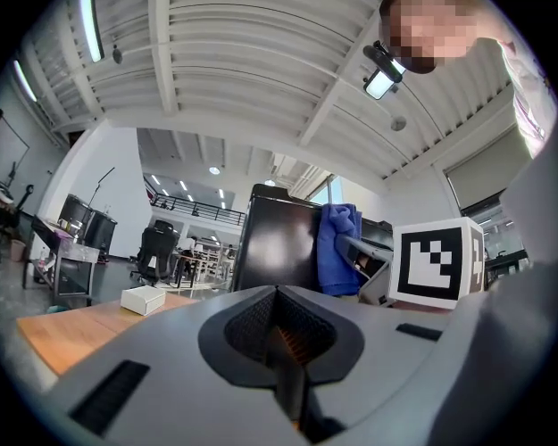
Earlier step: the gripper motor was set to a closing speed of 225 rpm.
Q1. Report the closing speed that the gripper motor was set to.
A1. 225 rpm

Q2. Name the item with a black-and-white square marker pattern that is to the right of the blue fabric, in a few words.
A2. A white cube-shaped block

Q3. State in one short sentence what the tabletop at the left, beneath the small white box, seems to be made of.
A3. It seems to be made of wood.

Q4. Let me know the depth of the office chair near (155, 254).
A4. That's 1.4 m.

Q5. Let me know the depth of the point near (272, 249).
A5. It's about 0.2 m away.

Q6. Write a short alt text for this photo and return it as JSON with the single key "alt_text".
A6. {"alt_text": "Wide-angle view from a gripper in a large, bright indoor workspace with a high white ceiling."}

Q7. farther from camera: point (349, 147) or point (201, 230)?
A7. Point (201, 230) is the more distant one.

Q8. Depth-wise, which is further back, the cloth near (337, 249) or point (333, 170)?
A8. I'd go with point (333, 170).

